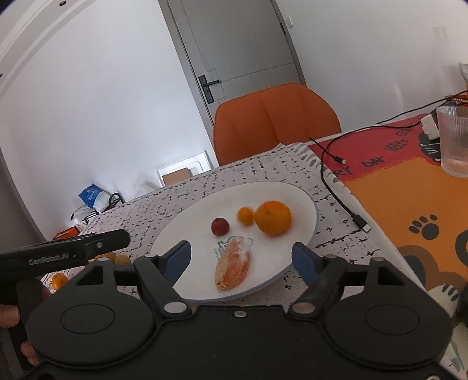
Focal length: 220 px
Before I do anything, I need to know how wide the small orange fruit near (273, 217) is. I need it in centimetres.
about 4.1 cm
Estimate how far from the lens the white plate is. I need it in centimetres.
about 31.2 cm
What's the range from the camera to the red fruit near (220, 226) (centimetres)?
about 29.0 cm
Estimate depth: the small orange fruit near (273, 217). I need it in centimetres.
about 24.8 cm
